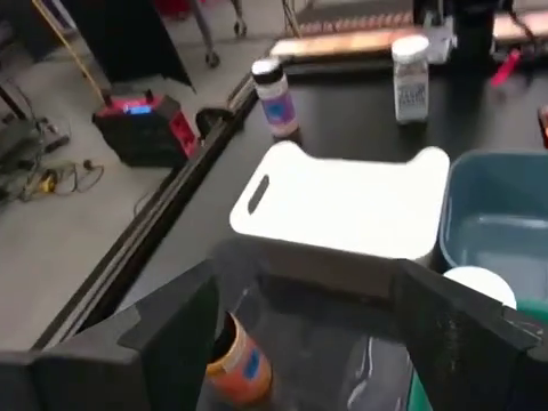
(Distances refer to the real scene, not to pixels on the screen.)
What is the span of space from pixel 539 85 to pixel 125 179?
2.15m

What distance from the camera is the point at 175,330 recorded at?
0.07m

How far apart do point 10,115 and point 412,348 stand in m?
4.15

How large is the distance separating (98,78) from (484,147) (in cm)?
390.6

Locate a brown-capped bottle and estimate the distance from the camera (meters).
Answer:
(236, 364), 0.278 meters

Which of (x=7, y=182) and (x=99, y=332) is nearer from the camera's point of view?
(x=99, y=332)

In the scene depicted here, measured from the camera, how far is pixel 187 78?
9.304 ft

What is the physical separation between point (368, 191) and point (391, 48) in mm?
365

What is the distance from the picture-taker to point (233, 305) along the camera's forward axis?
1.289 feet

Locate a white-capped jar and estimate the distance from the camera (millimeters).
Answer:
[409, 80], 481 millimeters

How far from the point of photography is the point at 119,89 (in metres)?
3.20

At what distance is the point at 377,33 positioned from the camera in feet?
2.40

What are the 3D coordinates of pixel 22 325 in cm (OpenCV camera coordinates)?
(-114.0, 54.6, 164.8)

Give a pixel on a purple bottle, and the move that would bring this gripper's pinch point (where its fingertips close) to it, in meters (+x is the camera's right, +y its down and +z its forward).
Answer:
[272, 96], offset (-0.012, -0.181, 0.436)

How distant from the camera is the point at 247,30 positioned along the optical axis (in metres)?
3.36

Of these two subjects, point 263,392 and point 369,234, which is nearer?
point 263,392

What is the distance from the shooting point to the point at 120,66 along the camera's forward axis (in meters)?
3.15

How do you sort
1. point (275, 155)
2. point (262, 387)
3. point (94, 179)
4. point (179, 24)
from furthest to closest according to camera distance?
point (179, 24) > point (94, 179) > point (275, 155) > point (262, 387)

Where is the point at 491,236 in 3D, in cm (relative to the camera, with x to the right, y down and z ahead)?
(21.9, 3.2, 37.0)

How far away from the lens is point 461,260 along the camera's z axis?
36.1 cm
